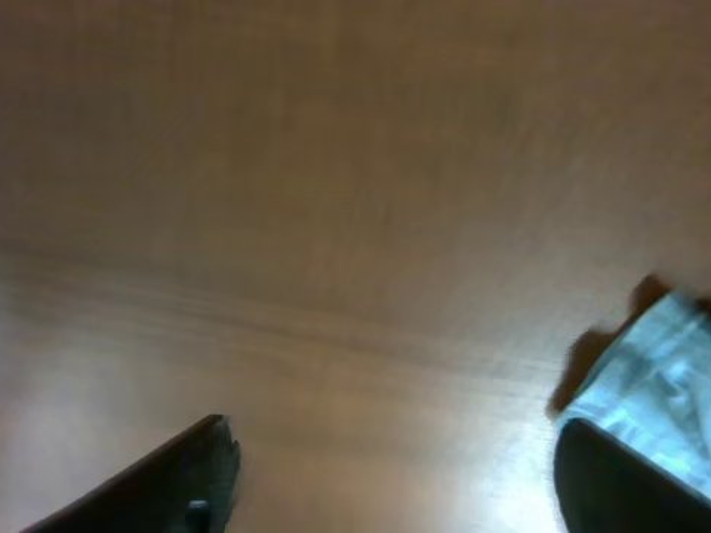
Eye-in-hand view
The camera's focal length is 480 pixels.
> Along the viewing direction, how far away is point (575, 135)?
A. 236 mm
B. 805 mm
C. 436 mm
A.
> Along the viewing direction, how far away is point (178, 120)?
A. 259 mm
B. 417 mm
A.
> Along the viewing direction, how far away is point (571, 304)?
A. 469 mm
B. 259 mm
B.
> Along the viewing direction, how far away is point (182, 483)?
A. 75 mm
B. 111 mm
A.
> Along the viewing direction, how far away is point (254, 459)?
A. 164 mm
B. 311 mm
B.
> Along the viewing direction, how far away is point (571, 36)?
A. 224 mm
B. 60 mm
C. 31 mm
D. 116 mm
A.
